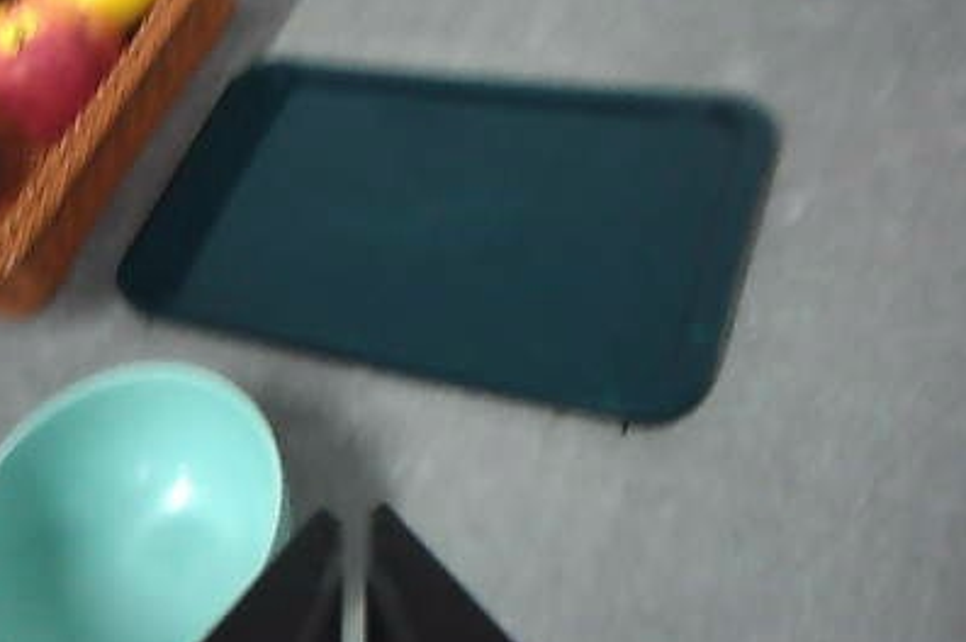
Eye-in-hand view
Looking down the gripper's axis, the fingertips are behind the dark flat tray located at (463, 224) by 34.7 centimeters.
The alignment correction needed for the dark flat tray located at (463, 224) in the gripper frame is 5.0 centimeters to the right and 7.7 centimeters down.
